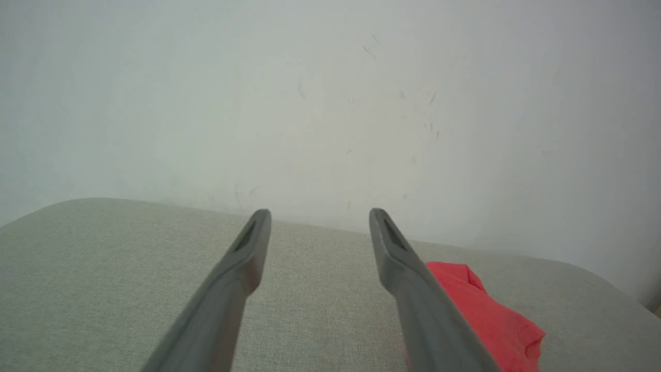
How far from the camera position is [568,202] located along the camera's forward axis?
60.4 cm

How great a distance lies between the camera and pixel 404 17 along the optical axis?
0.460 metres

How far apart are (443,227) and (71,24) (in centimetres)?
89.4

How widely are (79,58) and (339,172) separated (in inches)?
22.42

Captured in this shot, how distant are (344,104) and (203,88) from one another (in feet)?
0.927

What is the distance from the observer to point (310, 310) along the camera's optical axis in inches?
10.66

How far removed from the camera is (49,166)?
56.6 cm

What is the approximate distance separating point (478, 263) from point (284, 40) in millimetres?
531

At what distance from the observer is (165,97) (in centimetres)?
51.3

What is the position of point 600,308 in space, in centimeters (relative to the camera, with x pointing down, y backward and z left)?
(19.8, -37.2, -42.5)

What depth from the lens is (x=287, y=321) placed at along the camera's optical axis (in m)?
0.255

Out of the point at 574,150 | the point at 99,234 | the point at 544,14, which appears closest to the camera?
the point at 99,234

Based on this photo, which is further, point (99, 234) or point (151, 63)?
point (151, 63)

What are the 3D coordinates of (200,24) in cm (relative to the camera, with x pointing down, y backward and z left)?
(-28.9, -46.4, 23.4)

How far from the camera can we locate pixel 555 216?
24.32 inches

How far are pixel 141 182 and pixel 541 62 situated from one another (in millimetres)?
889

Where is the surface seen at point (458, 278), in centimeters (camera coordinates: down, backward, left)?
(10.6, -27.5, -14.2)

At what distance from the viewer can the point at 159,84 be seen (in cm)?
50.4

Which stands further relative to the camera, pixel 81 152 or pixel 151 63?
pixel 81 152

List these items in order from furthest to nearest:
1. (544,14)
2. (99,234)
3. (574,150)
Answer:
(574,150) > (544,14) > (99,234)

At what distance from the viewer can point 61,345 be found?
19.8 centimetres

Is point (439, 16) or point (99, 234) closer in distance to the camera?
point (99, 234)

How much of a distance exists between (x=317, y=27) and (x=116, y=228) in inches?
18.26
